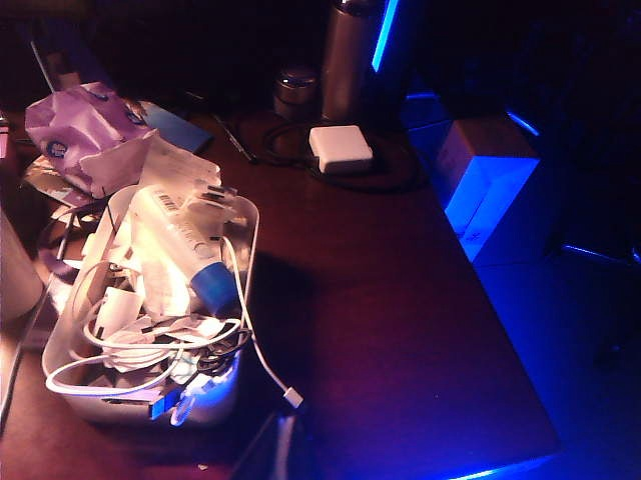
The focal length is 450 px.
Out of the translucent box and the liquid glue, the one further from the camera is the liquid glue.
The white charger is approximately 88 millimetres in width.
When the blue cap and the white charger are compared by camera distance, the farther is the white charger.
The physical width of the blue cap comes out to 36 millimetres.
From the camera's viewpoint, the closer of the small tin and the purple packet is the purple packet.
